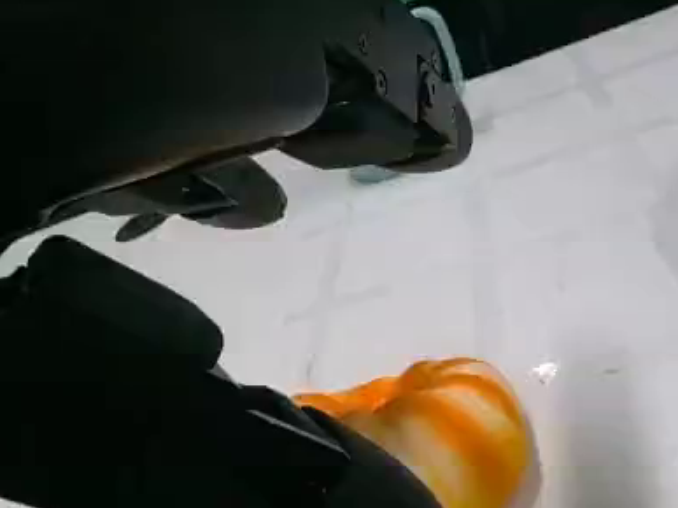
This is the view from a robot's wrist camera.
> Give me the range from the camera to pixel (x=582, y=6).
Approximately 22.3 inches.
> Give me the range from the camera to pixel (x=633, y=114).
Approximately 16.5 inches.
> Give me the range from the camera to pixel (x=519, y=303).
Approximately 12.5 inches.
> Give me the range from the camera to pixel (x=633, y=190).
Approximately 13.9 inches.
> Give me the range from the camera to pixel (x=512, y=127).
Approximately 18.6 inches.
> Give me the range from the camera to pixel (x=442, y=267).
Approximately 14.6 inches.
